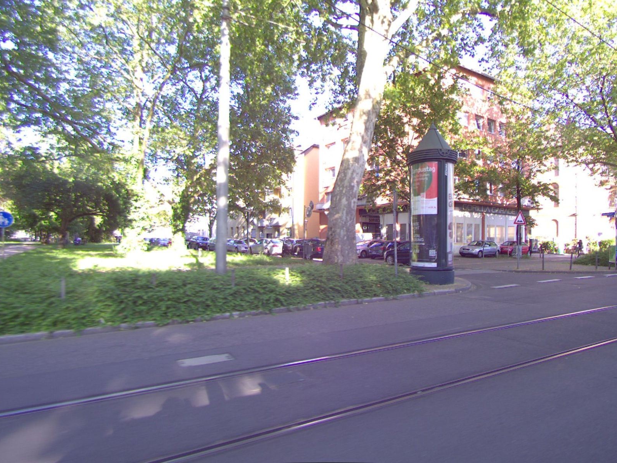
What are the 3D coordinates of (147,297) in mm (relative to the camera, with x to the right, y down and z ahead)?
(-3121, 1241, 7609)

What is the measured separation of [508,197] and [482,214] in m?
4.05

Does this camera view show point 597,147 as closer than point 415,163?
No

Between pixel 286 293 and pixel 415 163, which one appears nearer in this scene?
pixel 286 293

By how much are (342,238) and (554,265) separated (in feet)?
46.8

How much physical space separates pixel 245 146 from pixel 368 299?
1989 centimetres

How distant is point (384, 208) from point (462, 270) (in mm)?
15455

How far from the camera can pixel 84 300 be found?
7.22 metres

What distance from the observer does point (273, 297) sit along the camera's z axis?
346 inches

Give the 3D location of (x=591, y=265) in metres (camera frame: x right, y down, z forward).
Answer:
(14.99, 1.72, 19.24)

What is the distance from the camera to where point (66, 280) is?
8.01 metres

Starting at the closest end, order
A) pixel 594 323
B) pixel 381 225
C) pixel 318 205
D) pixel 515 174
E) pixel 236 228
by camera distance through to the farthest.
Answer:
1. pixel 594 323
2. pixel 515 174
3. pixel 381 225
4. pixel 318 205
5. pixel 236 228

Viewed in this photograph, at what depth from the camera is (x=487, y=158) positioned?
35.3 m

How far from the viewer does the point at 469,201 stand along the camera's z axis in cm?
3396

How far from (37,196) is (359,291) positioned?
35510mm

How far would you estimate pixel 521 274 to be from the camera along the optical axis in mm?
15509

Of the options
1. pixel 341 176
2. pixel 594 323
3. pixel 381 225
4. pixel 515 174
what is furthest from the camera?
pixel 381 225

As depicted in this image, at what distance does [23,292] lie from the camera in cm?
726

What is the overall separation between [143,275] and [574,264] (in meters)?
21.8

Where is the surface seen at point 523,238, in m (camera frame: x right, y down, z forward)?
(22.35, 0.71, 38.08)

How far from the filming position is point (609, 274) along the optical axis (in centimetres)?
1521

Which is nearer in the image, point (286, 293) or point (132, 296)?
point (132, 296)

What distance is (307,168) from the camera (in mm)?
53732
